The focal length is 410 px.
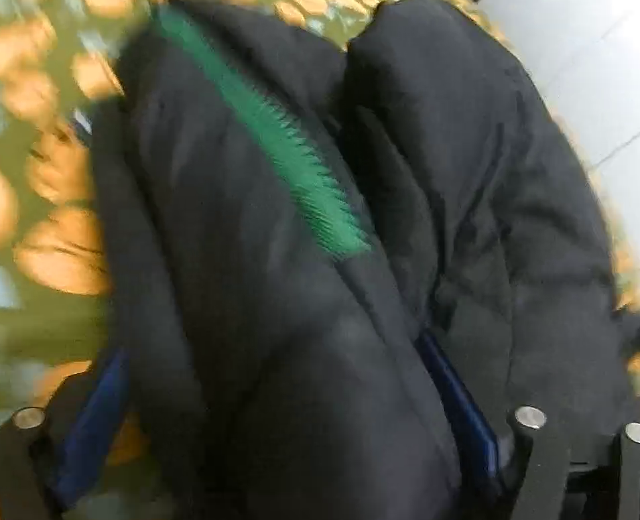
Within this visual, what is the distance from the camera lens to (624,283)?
56.8 cm

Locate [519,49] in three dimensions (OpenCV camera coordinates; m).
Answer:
(0.856, -0.840, 1.412)

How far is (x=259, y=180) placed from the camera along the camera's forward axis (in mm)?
103

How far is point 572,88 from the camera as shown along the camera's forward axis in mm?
1219

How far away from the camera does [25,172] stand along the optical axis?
150 mm

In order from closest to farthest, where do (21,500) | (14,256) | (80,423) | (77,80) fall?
(21,500) < (80,423) < (14,256) < (77,80)

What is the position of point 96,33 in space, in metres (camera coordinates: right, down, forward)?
(-0.144, -0.148, 0.213)

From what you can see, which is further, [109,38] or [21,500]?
[109,38]

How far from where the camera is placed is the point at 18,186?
0.14 meters

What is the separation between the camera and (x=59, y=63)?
0.617 feet

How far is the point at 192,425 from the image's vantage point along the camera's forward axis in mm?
93

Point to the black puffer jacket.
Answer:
[280,316]

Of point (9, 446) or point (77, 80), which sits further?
point (77, 80)

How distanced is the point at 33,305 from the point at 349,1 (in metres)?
0.47

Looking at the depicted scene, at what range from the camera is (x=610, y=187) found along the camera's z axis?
43.62 inches

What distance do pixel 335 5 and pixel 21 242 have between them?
415 millimetres

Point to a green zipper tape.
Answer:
(280, 155)

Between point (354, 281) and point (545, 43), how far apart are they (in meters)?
1.73

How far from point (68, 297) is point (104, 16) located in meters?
0.21
